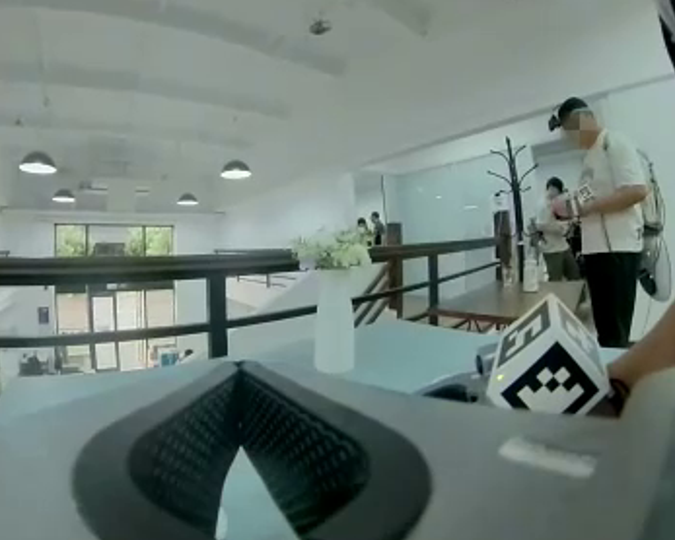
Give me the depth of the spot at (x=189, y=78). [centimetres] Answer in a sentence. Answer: From where the picture was taken, the spot at (x=189, y=78) is about 337.9 cm away.
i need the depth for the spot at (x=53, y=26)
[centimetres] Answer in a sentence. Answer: From where the picture was taken, the spot at (x=53, y=26) is about 153.1 cm away.
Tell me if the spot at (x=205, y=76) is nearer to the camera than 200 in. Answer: Yes.
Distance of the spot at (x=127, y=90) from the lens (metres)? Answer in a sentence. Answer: In camera coordinates, the spot at (x=127, y=90) has a depth of 2.958 m.
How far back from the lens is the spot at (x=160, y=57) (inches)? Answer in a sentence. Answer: Measured from the camera, the spot at (x=160, y=57) is 108.1 in away.
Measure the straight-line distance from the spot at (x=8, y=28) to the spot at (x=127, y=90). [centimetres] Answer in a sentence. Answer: The segment joining the spot at (x=8, y=28) and the spot at (x=127, y=90) has a length of 185.8 cm.
